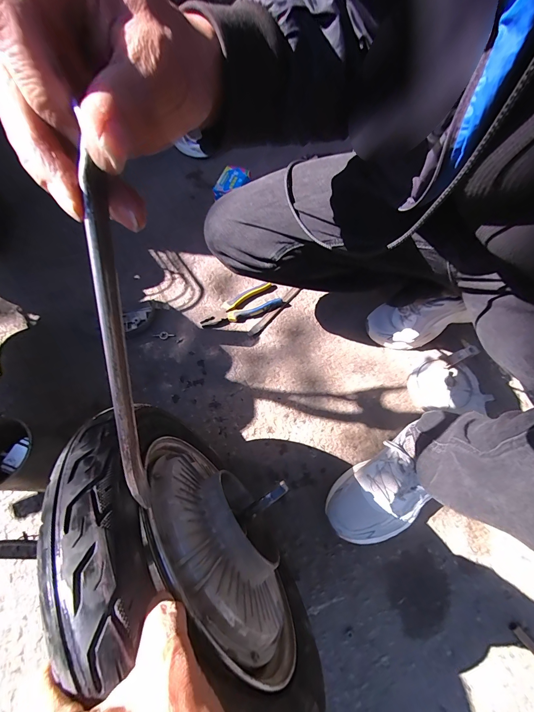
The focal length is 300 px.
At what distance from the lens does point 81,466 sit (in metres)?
0.226

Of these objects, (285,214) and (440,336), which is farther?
(440,336)

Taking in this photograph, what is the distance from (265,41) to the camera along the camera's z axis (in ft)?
0.686

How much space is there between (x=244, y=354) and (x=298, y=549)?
0.374 m

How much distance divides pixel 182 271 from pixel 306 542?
64.6 cm

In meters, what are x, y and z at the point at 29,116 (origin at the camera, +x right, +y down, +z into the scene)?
(-0.097, -0.098, 0.122)

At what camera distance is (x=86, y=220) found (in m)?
0.136

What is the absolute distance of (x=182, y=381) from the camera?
0.618 metres

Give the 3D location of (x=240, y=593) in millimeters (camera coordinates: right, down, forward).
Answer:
(-24, 214, 267)

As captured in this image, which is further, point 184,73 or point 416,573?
point 416,573

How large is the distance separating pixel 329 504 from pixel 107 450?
37.6 cm

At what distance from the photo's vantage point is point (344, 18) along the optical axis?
241 millimetres

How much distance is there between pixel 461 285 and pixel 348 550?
44.3 centimetres

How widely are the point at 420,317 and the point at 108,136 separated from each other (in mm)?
574

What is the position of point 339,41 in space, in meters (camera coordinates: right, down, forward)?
(0.060, -0.260, 0.246)

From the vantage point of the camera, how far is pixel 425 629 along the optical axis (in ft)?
1.473

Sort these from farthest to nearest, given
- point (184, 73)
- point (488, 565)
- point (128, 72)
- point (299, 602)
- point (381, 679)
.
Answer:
1. point (488, 565)
2. point (381, 679)
3. point (299, 602)
4. point (184, 73)
5. point (128, 72)

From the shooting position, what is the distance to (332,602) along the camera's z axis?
46.3cm

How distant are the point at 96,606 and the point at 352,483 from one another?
0.395 metres

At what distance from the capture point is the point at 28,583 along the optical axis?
0.473 metres

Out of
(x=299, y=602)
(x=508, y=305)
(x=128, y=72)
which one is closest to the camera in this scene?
(x=128, y=72)

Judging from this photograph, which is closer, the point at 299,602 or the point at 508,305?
the point at 508,305

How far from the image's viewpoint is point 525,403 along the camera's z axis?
0.596 meters
